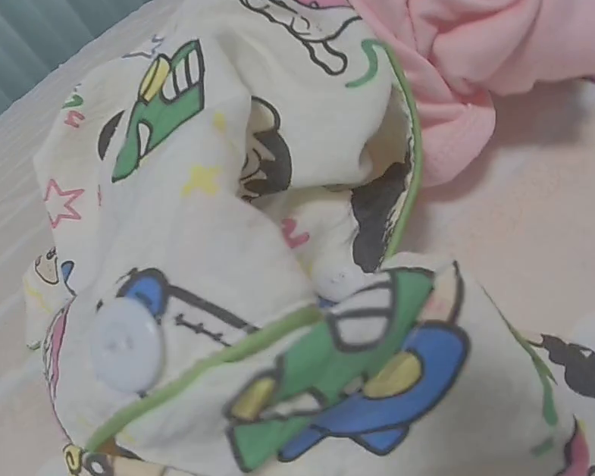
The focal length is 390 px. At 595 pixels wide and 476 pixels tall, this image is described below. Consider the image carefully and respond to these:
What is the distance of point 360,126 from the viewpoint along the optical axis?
0.348 ft

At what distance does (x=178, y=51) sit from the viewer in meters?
0.11

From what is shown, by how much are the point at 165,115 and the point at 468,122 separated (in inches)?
4.30

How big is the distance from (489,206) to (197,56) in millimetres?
127

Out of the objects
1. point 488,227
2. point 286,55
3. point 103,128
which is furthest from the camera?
point 103,128

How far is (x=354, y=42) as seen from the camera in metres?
0.11

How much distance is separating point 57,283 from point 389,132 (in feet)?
0.61

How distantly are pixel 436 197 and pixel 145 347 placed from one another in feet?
0.49

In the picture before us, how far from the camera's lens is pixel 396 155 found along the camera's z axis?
0.12m

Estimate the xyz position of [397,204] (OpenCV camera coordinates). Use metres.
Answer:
(0.030, -0.010, 0.122)

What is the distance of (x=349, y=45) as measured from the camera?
11.1cm

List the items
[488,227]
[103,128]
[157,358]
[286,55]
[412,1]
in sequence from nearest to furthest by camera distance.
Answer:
[157,358]
[286,55]
[412,1]
[488,227]
[103,128]

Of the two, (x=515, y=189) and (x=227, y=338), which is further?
(x=515, y=189)

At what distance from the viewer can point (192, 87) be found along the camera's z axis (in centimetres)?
10.0

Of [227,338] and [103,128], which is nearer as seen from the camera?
[227,338]

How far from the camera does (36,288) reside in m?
0.20

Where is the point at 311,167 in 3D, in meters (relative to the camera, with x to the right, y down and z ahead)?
(0.004, -0.018, 0.105)

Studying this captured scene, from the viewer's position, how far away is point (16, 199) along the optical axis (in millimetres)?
360

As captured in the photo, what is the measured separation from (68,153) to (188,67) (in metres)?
0.10

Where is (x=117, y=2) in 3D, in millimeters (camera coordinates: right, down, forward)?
(-544, -835, 1184)

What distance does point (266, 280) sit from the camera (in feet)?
0.20

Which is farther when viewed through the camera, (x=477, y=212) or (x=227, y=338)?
(x=477, y=212)
